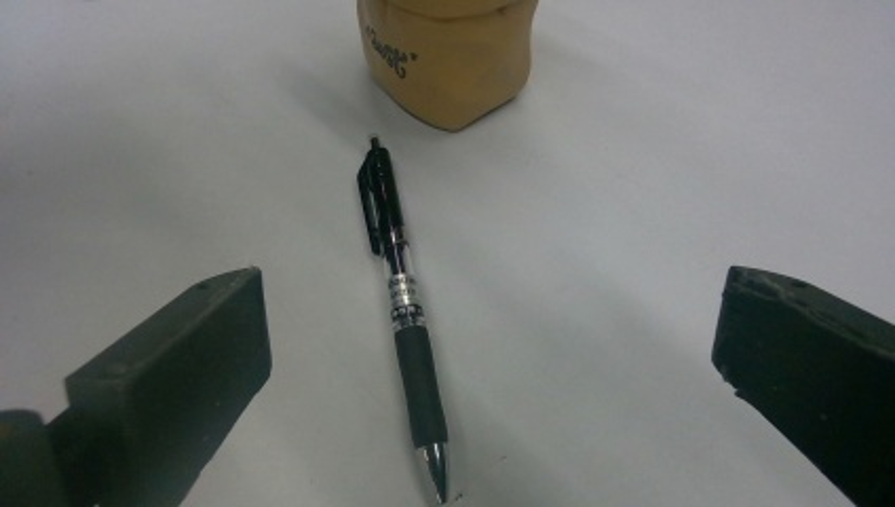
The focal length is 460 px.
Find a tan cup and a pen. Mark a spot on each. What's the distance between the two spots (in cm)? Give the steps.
Tan cup: at (446, 47), depth ≈ 17.9 cm
Pen: at (383, 216), depth ≈ 18.3 cm
Gap across the image ≈ 7.1 cm
Depth gap = 18.3 − 17.9 = 0.4 cm
Total distance = √(gap across the image² + depth gap²) = √(7.1² + 0.4²) = 7.1 cm
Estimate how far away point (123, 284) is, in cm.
17.7
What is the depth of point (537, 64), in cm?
24.3
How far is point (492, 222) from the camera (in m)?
0.190
